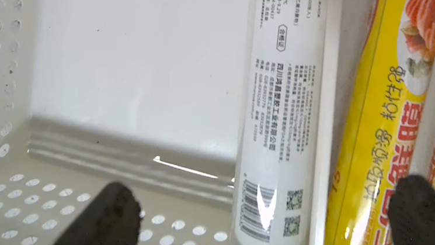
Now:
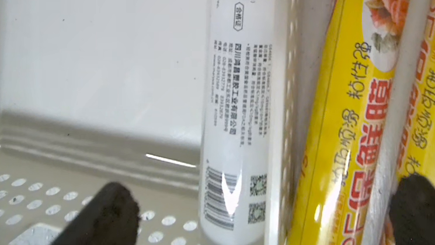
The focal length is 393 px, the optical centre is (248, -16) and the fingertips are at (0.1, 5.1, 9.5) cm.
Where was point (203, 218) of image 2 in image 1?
[238, 230]
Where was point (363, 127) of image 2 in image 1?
[395, 147]
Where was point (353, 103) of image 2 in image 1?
[387, 124]
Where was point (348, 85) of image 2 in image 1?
[382, 106]
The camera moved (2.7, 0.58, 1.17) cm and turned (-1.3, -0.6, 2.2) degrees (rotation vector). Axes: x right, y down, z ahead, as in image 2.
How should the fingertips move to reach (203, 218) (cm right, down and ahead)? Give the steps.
Same point in image 1: (238, 230)
Lens distortion: small
With the camera's turn undone = (238, 230) rotated by (1.3, 0.6, -2.2) degrees = (251, 218)
Shift in x = 251 − 203 = 48 px
Pixels from centre = 251 − 248 = 3 px
Depth = (focal length × move right − pixels from centre × move ahead) / shift = (393 × 2.7 − 3 × 1.17) / 48 = (1061.1 − 3.51) / 48 = 1057.59 / 48 = 22.0 cm
Right of the camera ≈ -2.6 cm
Down from the camera ≈ 12.2 cm
Offset = (right, down, depth) − fingertips = (-2.6, 12.2, 22.0) − (0.1, 5.1, 9.5) = (-2.7, 7.1, 12.5) cm
Would the fingertips close on that exact spot? no
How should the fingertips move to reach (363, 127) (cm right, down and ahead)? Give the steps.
Same point in image 1: (395, 147)
Lens distortion: small
With the camera's turn undone = (395, 147) rotated by (1.3, 0.6, -2.2) degrees = (404, 131)
Shift in x = 404 − 363 = 41 px
Pixels from centre = 404 − 248 = 156 px
Depth = (focal length × move right − pixels from centre × move ahead) / shift = (393 × 2.7 − 156 × 1.17) / 41 = (1061.1 − 182.52) / 41 = 878.58 / 41 = 21.4 cm
Right of the camera ≈ 6.2 cm
Down from the camera ≈ 7.2 cm
Offset = (right, down, depth) − fingertips = (6.2, 7.2, 21.4) − (0.1, 5.1, 9.5) = (6.1, 2.1, 11.9) cm
Would the fingertips close on that exact spot? no
